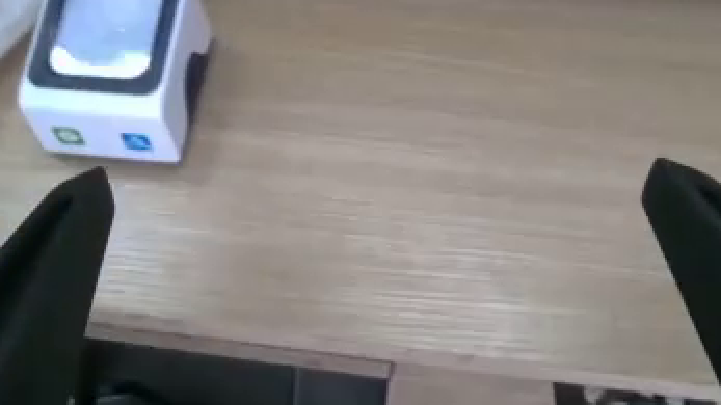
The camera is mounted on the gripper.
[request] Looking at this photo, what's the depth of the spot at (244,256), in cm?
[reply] Approximately 40.6 centimeters
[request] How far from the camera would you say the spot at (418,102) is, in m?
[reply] Approximately 0.460 meters
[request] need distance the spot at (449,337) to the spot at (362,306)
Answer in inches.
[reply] Approximately 2.1 inches
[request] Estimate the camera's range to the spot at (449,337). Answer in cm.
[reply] Approximately 38.9 centimeters
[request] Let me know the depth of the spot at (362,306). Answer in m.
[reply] Approximately 0.395 meters
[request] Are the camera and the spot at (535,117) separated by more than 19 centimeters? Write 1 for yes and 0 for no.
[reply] 1
